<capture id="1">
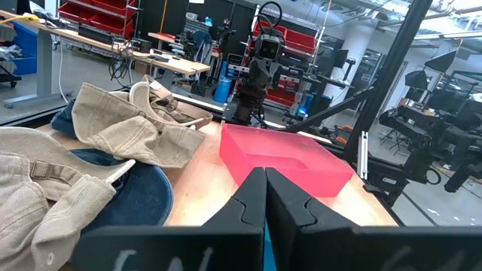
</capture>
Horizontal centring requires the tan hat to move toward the right.
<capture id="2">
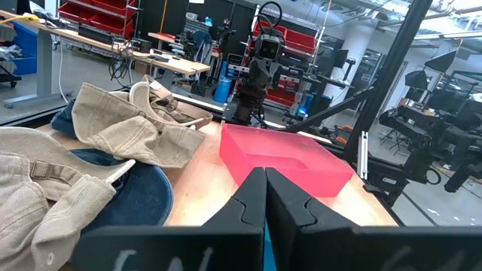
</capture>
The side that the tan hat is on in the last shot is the left.
